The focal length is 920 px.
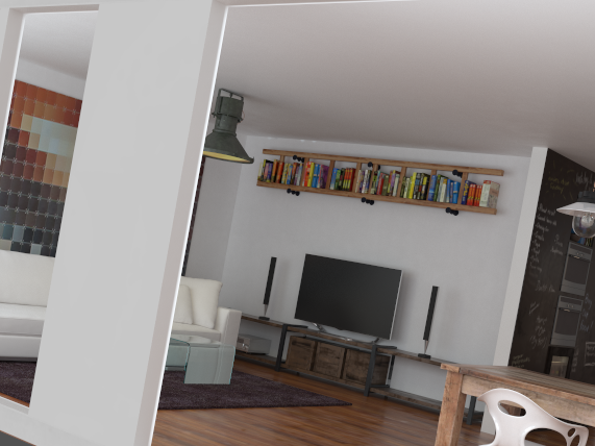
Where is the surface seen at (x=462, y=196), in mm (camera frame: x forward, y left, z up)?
(8795, -1570, 252)

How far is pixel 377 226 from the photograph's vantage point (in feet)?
31.2

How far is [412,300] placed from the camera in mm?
9131

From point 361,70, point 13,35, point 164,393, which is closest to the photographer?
point 13,35

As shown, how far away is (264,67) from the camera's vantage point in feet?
22.2

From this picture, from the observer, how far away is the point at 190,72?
4255 mm

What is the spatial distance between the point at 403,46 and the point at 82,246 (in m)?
2.20

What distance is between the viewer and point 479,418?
27.1 ft

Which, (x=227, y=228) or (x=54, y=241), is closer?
(x=54, y=241)

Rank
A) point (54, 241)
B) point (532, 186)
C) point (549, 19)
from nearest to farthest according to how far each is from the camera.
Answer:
1. point (549, 19)
2. point (532, 186)
3. point (54, 241)

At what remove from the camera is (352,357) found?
29.9 feet

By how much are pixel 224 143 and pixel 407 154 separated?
7.64ft

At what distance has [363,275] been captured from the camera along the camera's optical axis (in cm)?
931

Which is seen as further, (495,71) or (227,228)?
(227,228)

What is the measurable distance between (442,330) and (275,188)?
258 centimetres

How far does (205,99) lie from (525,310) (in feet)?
15.0

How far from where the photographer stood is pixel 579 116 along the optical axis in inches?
252

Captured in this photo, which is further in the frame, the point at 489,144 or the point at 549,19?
the point at 489,144

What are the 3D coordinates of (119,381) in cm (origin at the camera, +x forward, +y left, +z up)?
(427, 82, -74)

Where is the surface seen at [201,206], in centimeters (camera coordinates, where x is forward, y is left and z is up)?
(1040, 107, 18)

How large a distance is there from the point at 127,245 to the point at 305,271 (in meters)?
5.50

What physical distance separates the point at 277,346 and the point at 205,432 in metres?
4.34

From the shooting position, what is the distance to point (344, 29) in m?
5.31
